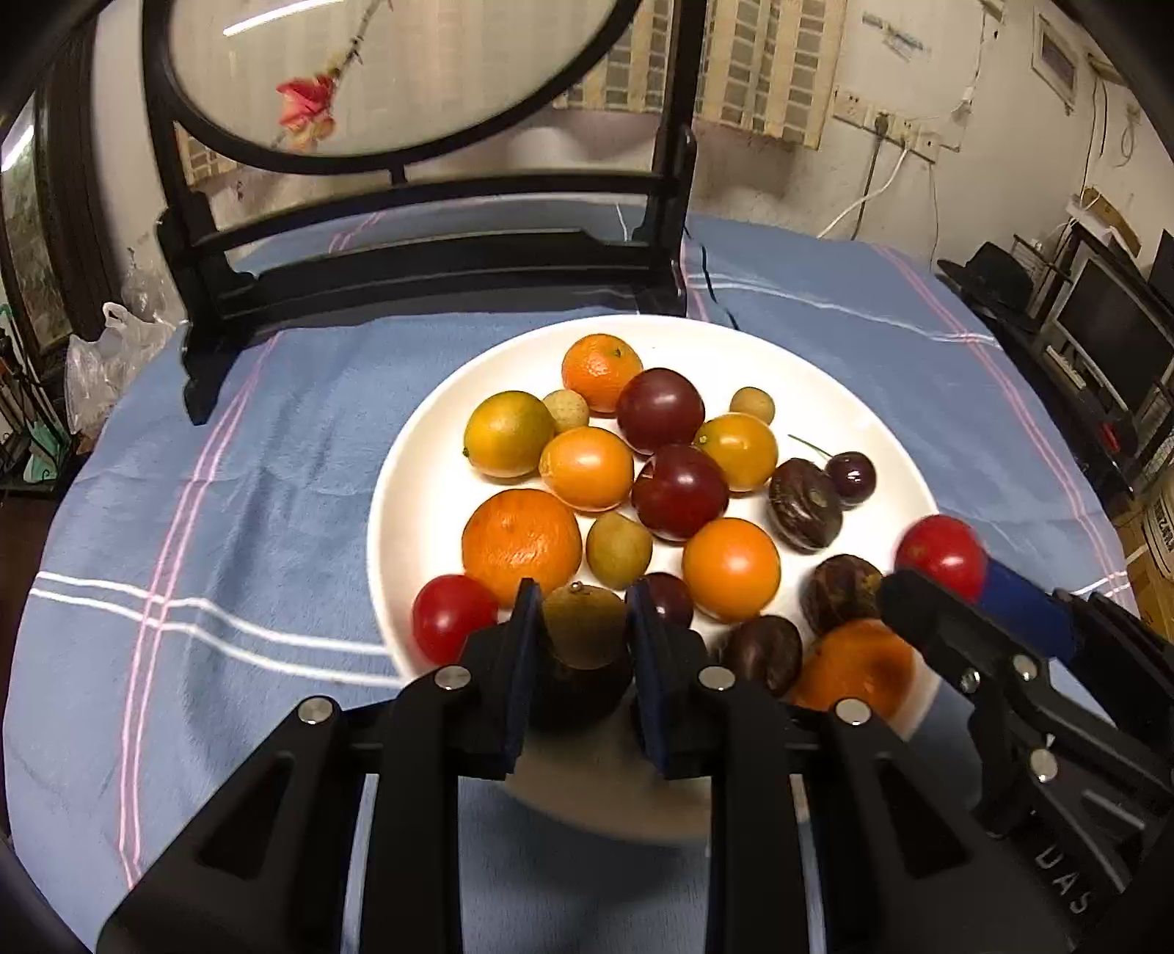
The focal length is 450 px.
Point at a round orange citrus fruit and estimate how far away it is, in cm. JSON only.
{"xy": [519, 534], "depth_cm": 15.0}
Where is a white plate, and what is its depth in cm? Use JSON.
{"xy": [593, 780], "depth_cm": 11.7}
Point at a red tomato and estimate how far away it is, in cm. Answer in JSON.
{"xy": [450, 607], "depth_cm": 12.9}
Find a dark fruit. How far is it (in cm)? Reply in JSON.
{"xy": [805, 501], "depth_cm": 17.5}
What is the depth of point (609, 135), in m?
0.708
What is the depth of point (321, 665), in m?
0.150
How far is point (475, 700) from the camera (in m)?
0.075
